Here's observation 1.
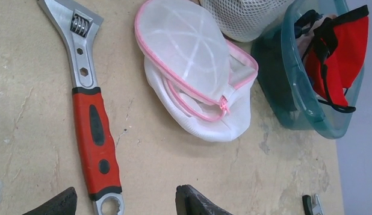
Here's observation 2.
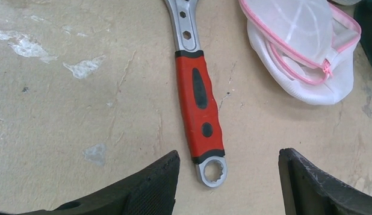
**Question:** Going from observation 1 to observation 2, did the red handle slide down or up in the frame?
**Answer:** Up.

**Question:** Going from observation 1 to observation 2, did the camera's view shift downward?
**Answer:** Yes.

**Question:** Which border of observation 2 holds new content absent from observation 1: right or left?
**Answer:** Left.

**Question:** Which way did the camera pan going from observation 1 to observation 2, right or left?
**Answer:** Left.

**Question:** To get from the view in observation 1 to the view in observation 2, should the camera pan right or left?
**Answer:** Left.

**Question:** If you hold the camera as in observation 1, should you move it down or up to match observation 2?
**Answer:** Down.

